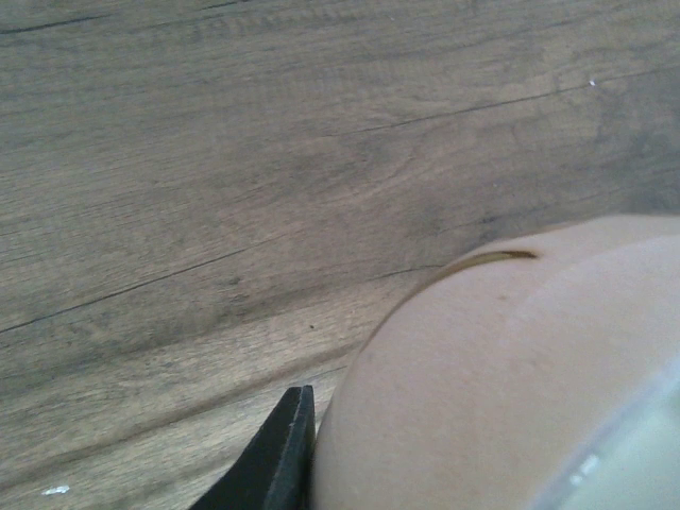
<question>What's the distance to pixel (380, 471) from the camera position?</question>
<answer>62 millimeters</answer>
<question>Estimate depth: pixel (173, 451).</question>
<answer>206 millimeters</answer>
<question>What is the true 3D distance from pixel (302, 443) to pixel (236, 81)?</question>
<answer>216 millimeters</answer>
<question>Which is the more distant of pixel (264, 391) and pixel (302, 443)?</question>
<answer>pixel (264, 391)</answer>
<question>Can you measure pixel (264, 391) to pixel (173, 451)?</question>
<answer>52 millimeters</answer>
<question>Give an estimate of the distance between pixel (38, 371) and pixel (214, 21).</question>
<answer>200 millimeters</answer>
<question>farther from camera: pixel (38, 371) or pixel (236, 81)?</question>
<answer>pixel (236, 81)</answer>
<question>Tell me the distance between the camera and pixel (214, 21).</question>
<answer>230 millimeters</answer>
